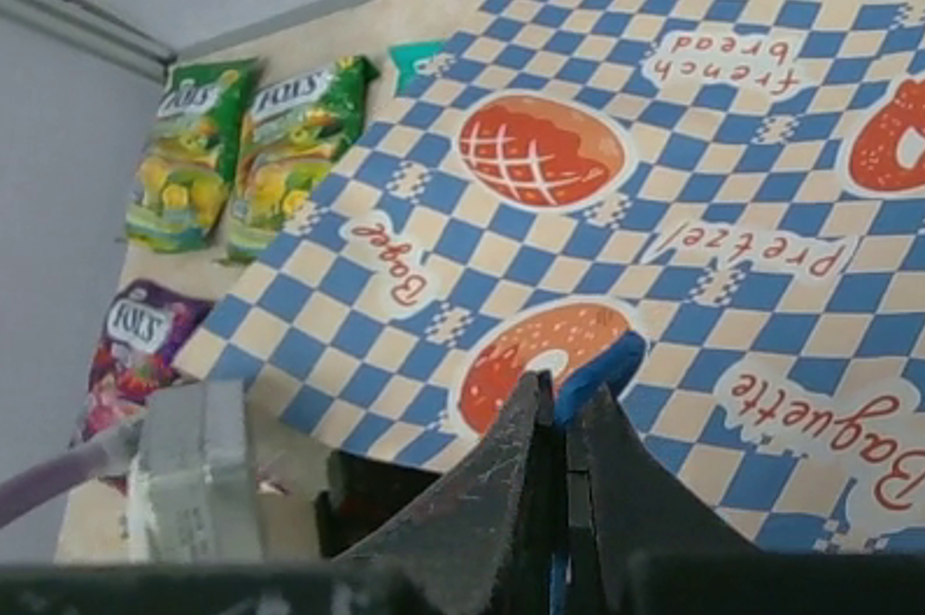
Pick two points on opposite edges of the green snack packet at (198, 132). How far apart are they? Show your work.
Actual span ≈ 16.5 cm
Opposite edges: (160, 251), (222, 63)
Apparent span = √((222 - 160)² + (251 - 63)²) = 198 px
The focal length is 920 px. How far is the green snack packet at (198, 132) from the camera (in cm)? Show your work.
Distance from the camera = focal length × actual span / apparent span = 920 × 16.5 / 198 = 76.7 cm
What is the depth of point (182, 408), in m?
0.222
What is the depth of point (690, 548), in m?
0.079
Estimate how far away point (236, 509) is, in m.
0.214
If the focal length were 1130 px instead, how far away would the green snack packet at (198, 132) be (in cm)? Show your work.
Distance from the camera = focal length × actual span / apparent span = 1130 × 16.5 / 198 = 94.2 cm
